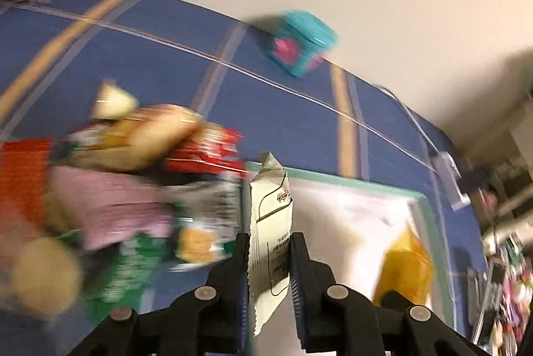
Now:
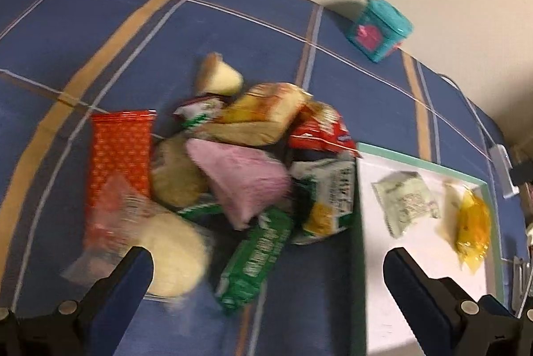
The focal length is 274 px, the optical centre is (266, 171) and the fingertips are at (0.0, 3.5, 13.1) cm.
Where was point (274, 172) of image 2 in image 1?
[136, 197]
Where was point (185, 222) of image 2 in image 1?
[63, 245]
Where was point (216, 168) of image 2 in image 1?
[75, 195]
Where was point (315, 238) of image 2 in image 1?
[196, 265]
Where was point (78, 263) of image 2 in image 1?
out of view
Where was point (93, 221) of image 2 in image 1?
out of view
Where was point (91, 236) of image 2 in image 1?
out of view
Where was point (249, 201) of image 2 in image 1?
[100, 227]
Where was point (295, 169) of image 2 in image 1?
[165, 193]
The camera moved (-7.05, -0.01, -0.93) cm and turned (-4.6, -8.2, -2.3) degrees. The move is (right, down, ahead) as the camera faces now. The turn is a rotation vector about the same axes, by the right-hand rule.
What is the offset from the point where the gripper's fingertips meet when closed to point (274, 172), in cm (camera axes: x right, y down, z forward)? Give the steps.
Match in image 1: (136, 197)
Lens distortion: too large to triangulate
Depth by eye ≈ 19.6 cm
Right of the camera = (x - centre x) · depth / focal length = (274 - 266) · 19.6 / 274 = 0.6 cm
Down from the camera = (y - centre y) · depth / focal length = (172 - 171) · 19.6 / 274 = 0.1 cm
From the fingertips = (right, down, depth) - fingertips = (0.6, 0.1, 19.6) - (0.0, 3.5, 13.1) = (0.6, -3.4, 6.5) cm
If I closed now, would that point be between the fingertips? no
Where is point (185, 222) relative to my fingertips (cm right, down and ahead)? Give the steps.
Match in image 1: (63, 245)
Lens distortion: too large to triangulate
Depth by eye ≈ 17.9 cm
Right of the camera ≈ -5.5 cm
Down from the camera ≈ 3.5 cm
From the fingertips = (right, down, depth) - fingertips = (-5.5, 3.5, 17.9) - (0.0, 3.5, 13.1) = (-5.5, 0.0, 4.8) cm
If I closed now, would that point be between the fingertips? no
